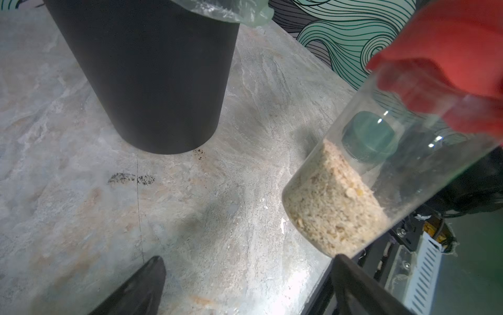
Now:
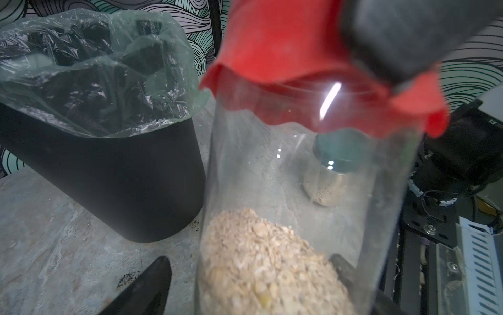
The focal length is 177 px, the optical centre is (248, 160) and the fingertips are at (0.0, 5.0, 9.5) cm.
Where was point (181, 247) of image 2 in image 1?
[181, 169]
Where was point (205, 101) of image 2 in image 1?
[269, 17]
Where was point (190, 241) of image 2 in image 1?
[191, 166]
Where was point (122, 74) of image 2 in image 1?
out of view
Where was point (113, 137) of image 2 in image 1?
[175, 2]
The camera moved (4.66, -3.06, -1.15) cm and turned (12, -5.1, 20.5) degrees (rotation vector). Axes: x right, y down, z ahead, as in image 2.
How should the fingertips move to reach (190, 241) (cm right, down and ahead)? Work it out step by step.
Match in image 1: (191, 166)
Lens distortion: small
Without the rotation = (191, 166) rotated by (-12, 5.1, -20.5) degrees = (218, 220)
Disparity in x = 218 - 190 = 28 px
Pixels from centre = 218 - 248 = -30 px
Depth = (focal length * move right - pixels from centre * move ahead) / disparity = (177 * 4.66 - (-30) * (-1.15)) / 28 = (824.82 - 34.5) / 28 = 790.32 / 28 = 28.2 cm
Right of the camera: about -9.2 cm
Down from the camera: about 12.0 cm
From the fingertips = (right, down, depth) - fingertips = (-9.2, 12.0, 28.2) - (0.0, 5.0, 9.5) = (-9.2, 7.0, 18.7) cm
Between the fingers? no
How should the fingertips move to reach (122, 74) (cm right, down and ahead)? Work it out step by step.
Match in image 1: out of view, so can't triangulate
Estimated depth: about 13.0 cm
Right of the camera: about -9.3 cm
Down from the camera: about -6.0 cm
From the fingertips = (right, down, depth) - fingertips = (-9.3, -6.0, 13.0) - (0.0, 5.0, 9.5) = (-9.3, -11.0, 3.5) cm
Between the fingers? no
